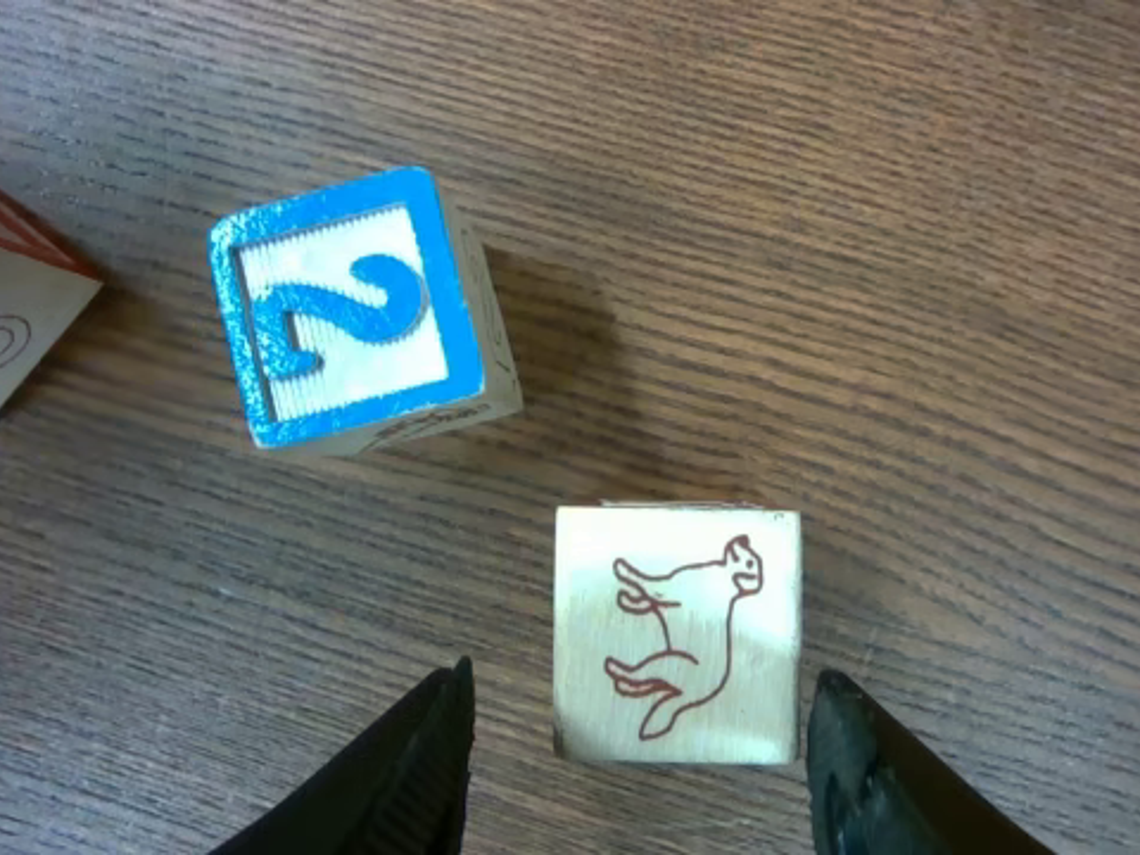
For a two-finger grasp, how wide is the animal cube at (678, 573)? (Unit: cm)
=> 2.9cm
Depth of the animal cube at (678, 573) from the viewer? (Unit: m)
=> 0.093m
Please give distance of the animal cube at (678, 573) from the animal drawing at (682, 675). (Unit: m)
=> 0.012m
